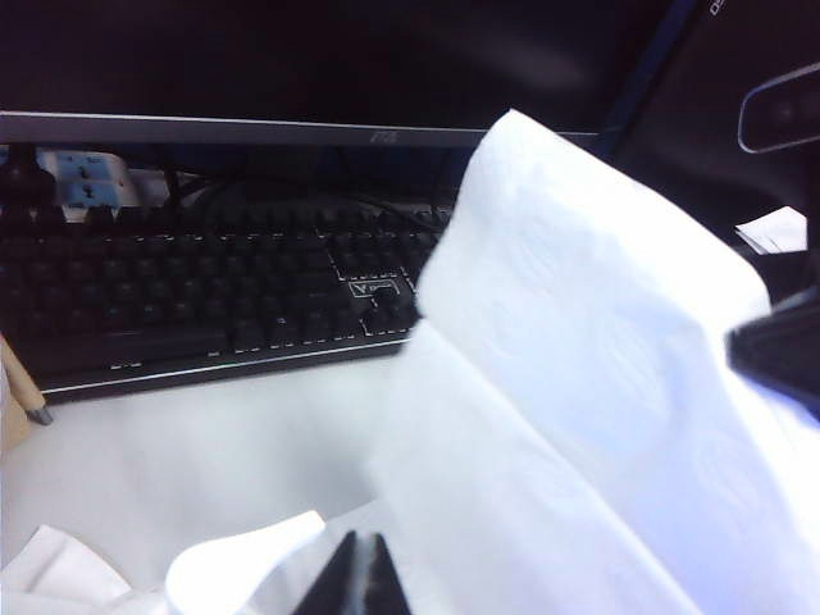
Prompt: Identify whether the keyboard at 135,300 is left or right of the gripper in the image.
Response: Left

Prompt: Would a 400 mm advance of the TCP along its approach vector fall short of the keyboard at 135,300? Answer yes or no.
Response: No

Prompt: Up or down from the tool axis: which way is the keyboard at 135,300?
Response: Down

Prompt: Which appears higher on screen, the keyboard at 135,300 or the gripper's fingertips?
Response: The keyboard at 135,300

